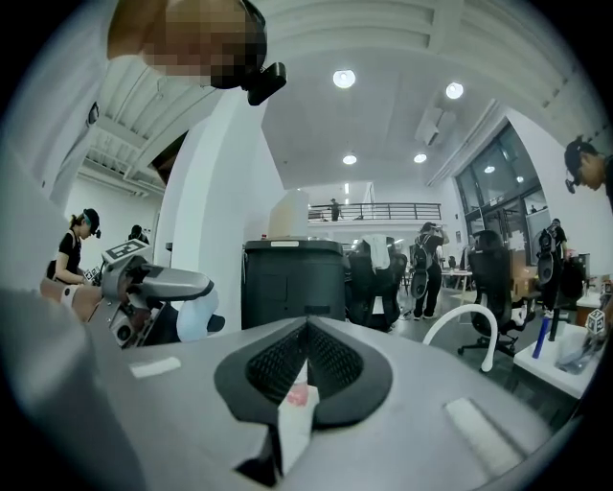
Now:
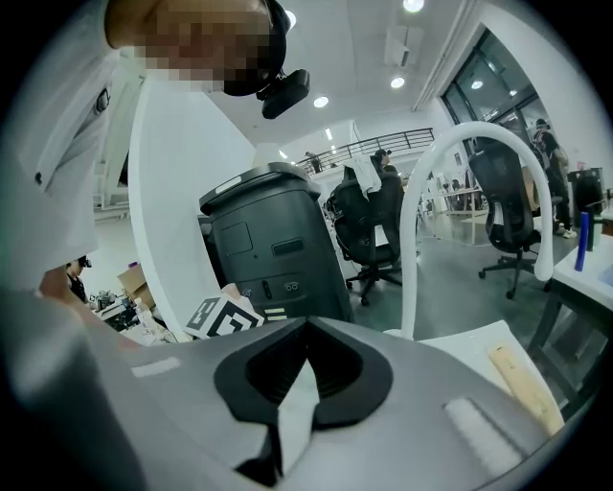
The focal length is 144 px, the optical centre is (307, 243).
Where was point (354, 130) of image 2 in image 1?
[370, 191]
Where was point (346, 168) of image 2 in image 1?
[363, 242]
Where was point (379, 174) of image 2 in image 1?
[390, 254]
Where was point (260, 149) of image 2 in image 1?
[291, 193]
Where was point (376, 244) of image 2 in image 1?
[373, 311]
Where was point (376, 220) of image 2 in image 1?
[378, 291]
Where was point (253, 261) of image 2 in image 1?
[282, 311]
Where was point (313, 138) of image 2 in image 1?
[332, 188]
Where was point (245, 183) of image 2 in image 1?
[298, 247]
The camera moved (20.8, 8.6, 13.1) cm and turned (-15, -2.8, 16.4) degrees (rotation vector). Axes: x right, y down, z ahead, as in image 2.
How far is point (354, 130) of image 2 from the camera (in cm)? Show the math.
Same point in image 1: (370, 191)
Lens distortion: too large to triangulate
Depth by eye ≈ 476.2 cm
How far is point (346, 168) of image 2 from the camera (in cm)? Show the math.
Same point in image 1: (363, 242)
Lens distortion: too large to triangulate
Depth by eye ≈ 96.2 cm
